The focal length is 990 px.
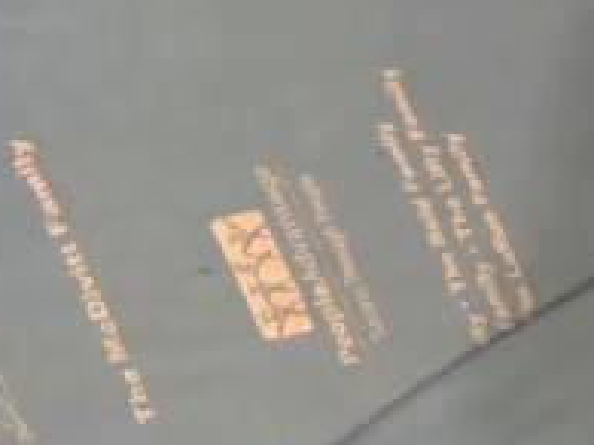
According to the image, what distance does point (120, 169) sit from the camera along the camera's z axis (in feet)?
1.041

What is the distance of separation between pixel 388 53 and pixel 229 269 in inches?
3.32

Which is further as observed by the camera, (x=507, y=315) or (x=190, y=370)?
(x=190, y=370)

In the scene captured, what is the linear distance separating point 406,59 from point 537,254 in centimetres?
6.5

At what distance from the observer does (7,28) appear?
32.0cm

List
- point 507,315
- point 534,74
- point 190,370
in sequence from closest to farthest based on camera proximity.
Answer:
point 534,74 < point 507,315 < point 190,370

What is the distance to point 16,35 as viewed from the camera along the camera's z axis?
320 mm

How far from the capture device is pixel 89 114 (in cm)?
31.7

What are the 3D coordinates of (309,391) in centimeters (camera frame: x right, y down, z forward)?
(0.5, 5.1, 31.1)

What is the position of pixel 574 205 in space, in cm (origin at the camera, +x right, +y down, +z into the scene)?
(7.6, -0.4, 26.2)

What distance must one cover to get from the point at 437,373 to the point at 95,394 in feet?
0.382

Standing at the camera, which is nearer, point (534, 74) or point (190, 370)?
point (534, 74)

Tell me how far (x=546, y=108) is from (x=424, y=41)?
0.126ft

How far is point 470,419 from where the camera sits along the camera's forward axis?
29.0cm

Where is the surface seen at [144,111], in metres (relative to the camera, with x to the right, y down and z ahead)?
(-0.044, -0.034, 0.309)

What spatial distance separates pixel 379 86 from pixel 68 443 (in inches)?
6.49

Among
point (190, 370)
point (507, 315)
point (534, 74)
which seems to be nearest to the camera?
point (534, 74)

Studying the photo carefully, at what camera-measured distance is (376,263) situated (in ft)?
0.954

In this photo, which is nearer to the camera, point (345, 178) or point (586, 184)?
point (586, 184)

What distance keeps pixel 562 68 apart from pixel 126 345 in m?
0.166

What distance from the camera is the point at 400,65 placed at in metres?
0.272

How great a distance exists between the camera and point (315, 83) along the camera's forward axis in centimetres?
28.4

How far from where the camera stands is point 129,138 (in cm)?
31.3
